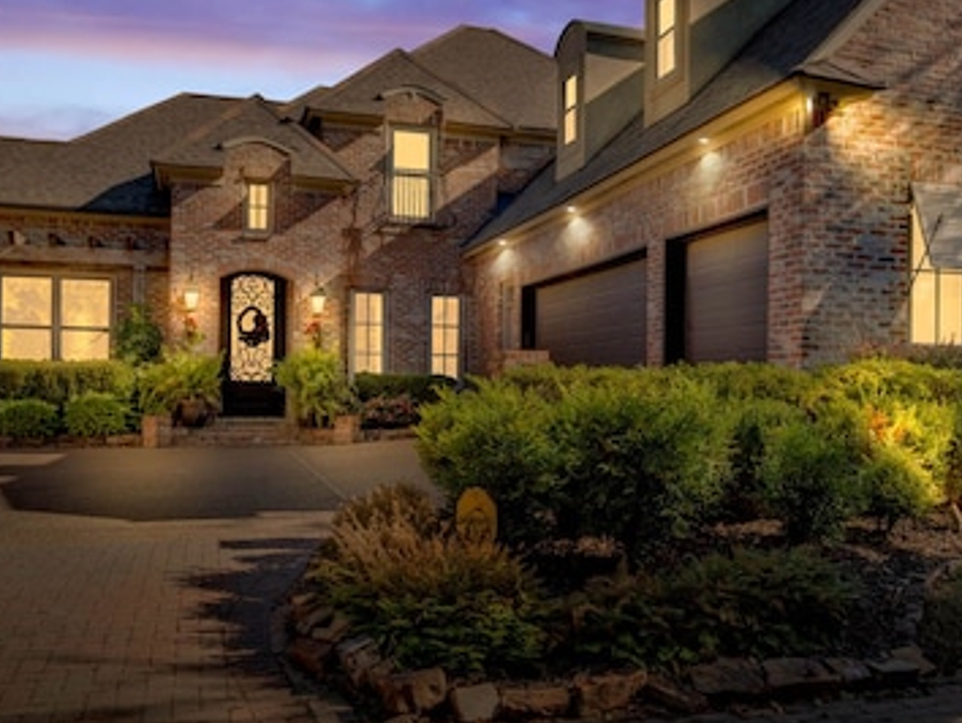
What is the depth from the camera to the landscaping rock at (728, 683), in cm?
486.5
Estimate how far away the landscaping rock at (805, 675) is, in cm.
497.7
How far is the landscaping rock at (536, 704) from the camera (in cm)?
460.5
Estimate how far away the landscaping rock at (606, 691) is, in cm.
471.1
